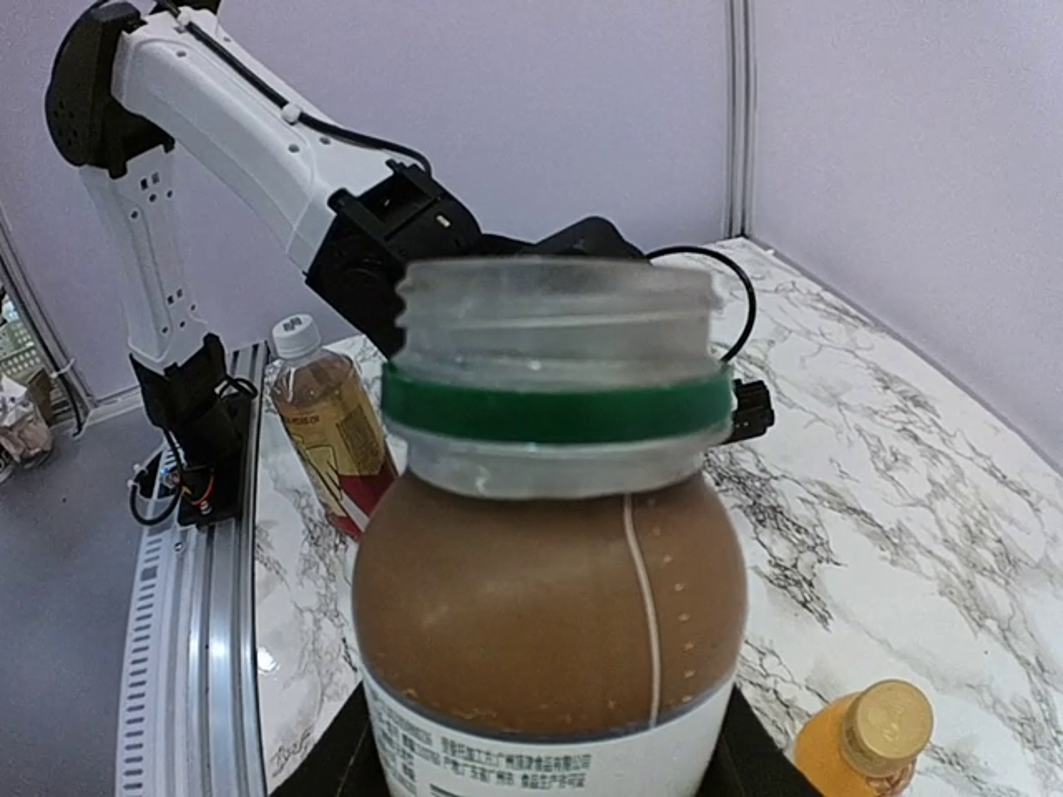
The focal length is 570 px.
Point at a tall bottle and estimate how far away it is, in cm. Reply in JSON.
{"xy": [323, 402], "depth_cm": 36.3}
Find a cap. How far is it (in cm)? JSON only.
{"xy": [296, 336], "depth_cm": 34.9}
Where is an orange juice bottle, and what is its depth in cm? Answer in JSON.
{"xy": [857, 748], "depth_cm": 17.4}
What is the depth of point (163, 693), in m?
0.34
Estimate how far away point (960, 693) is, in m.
0.26
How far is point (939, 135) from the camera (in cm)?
44.1
